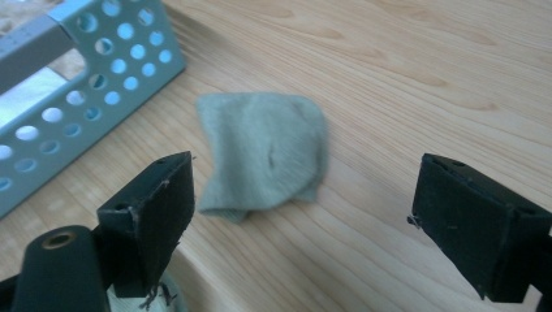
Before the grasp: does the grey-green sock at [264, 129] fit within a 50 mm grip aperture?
No

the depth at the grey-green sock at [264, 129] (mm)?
Roughly 179 mm

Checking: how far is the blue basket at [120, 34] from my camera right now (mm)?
Roughly 159 mm

